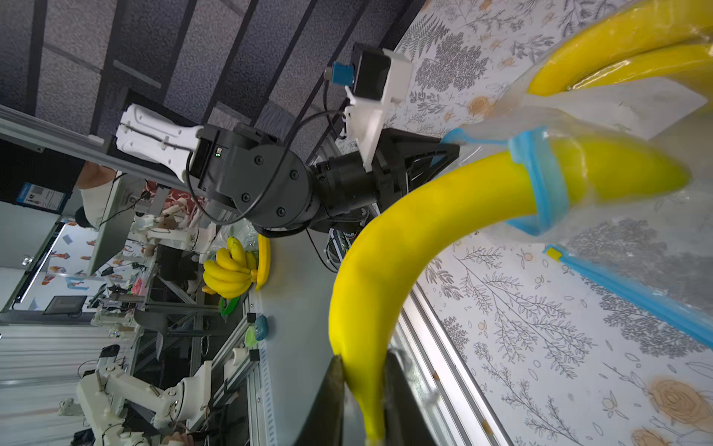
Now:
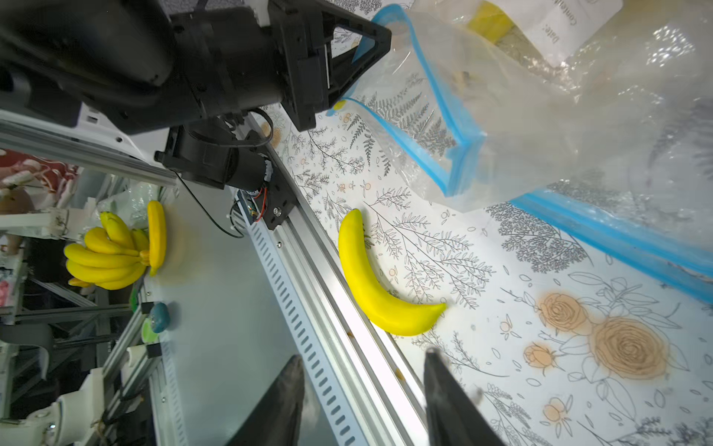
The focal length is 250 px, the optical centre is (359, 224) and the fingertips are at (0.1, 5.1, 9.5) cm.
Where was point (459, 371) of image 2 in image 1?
[554, 438]
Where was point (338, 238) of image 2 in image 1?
[428, 287]
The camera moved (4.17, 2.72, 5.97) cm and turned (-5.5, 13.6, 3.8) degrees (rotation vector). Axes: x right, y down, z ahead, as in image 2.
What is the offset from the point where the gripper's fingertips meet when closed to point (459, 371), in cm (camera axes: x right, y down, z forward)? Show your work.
In image 1: (554, 438)
Lens distortion: small, but non-square pixels can throw off triangulation
Depth: about 23.5 cm
Right of the camera: about 9.3 cm
Down from the camera: about 12.8 cm
From the fingertips = (right, down, depth) - fingertips = (9.3, 12.8, 23.5) - (0.1, 5.1, 9.5) = (9.2, 7.7, 14.0) cm
Between the fingers? no
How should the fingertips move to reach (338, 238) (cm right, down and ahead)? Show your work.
In image 1: (428, 287)
Lens distortion: small
With the camera's turn undone = (428, 287) rotated by (5.5, -13.6, -3.8) degrees = (369, 258)
Shift in x = 369 - 338 = 31 px
Pixels from centre = 369 - 359 = 10 px
Depth = (focal length * move right - pixels from centre * move ahead) / shift = (250 * 4.17 - 10 * 5.97) / 31 = (1042.5 - 59.7) / 31 = 982.8 / 31 = 31.7 cm
Right of the camera = (x - centre x) * depth / focal length = (338 - 359) * 31.7 / 250 = -2.7 cm
Down from the camera = (y - centre y) * depth / focal length = (238 - 224) * 31.7 / 250 = 1.8 cm
From the fingertips = (right, down, depth) - fingertips = (-2.7, 1.8, 31.7) - (0.1, 5.1, 9.5) = (-2.8, -3.3, 22.2) cm
Between the fingers? no
